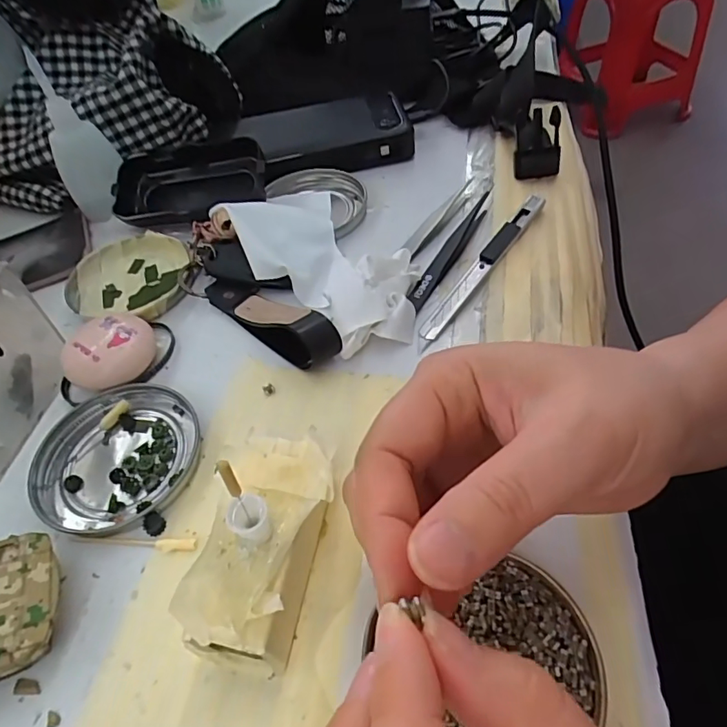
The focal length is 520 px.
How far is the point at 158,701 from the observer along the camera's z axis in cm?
19.0

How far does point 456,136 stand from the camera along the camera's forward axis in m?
0.424

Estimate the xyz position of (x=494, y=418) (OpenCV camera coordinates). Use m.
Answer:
(0.040, 0.017, 0.158)

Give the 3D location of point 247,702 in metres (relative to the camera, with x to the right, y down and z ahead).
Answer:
(-0.042, 0.122, 0.187)

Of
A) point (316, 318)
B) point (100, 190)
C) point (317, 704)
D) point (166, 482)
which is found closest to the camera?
point (317, 704)

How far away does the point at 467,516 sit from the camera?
0.409ft

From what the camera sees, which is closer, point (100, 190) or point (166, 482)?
point (166, 482)

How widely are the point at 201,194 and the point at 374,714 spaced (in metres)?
0.363

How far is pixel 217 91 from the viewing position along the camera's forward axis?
0.425 meters

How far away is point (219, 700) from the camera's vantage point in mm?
188

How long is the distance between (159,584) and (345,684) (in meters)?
0.087

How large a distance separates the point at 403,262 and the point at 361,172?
12.2cm

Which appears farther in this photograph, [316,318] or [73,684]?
[316,318]

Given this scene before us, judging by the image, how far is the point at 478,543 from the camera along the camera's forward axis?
0.401 ft

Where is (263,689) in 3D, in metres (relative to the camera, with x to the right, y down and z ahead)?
(-0.036, 0.118, 0.189)

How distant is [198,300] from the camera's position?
1.049ft

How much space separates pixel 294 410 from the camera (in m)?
0.266

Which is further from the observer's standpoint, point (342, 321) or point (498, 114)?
point (498, 114)

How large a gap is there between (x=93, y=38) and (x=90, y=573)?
38.7 centimetres

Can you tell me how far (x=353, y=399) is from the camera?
0.268m

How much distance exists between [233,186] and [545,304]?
23.7 cm

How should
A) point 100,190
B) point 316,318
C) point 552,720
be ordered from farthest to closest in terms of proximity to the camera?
1. point 100,190
2. point 316,318
3. point 552,720
